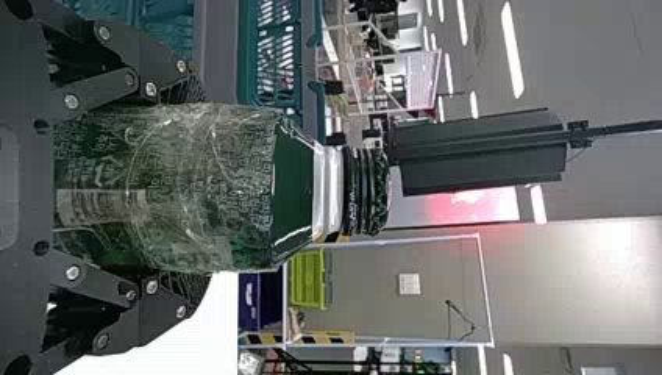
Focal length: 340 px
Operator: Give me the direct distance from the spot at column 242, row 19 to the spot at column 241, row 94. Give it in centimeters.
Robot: It's about 8 cm.
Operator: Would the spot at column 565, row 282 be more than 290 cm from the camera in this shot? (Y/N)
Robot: N
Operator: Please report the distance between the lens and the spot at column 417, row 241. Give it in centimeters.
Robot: Estimated at 199 cm.
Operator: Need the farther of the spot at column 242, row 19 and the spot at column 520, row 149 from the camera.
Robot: The spot at column 520, row 149 is deeper.
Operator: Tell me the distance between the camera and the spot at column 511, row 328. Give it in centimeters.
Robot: I'd estimate 196 cm.
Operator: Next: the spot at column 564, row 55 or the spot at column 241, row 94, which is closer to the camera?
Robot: Should be the spot at column 241, row 94.
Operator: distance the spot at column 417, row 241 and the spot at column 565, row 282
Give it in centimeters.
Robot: About 89 cm apart.
